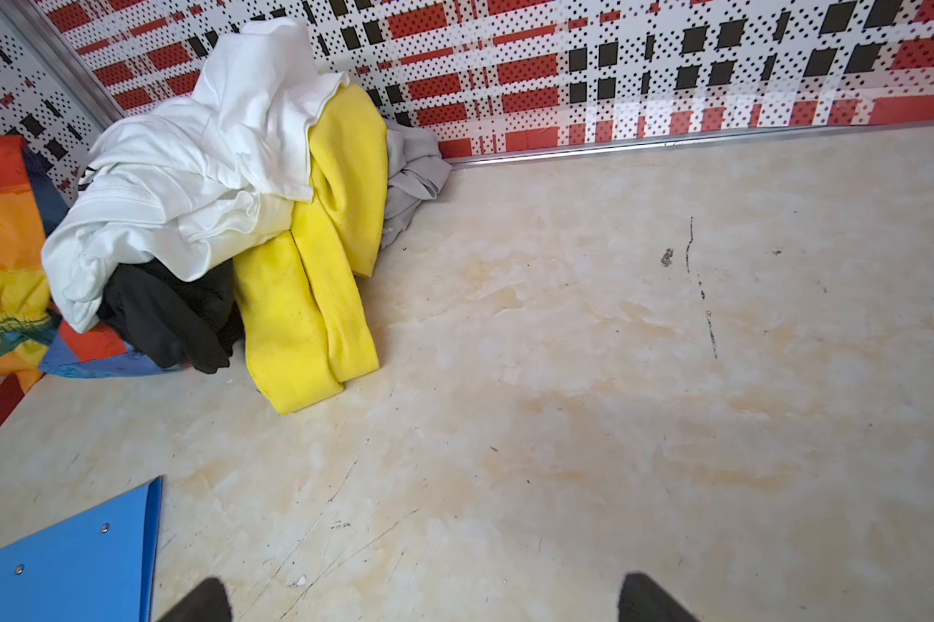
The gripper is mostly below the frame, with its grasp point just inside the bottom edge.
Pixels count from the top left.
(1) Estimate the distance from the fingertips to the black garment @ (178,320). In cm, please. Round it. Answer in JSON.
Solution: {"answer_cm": 35}
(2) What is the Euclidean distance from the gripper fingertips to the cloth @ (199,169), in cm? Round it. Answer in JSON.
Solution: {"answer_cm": 42}
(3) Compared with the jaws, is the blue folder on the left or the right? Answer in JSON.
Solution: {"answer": "left"}
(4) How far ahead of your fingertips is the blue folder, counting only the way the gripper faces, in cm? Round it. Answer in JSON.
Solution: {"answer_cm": 16}
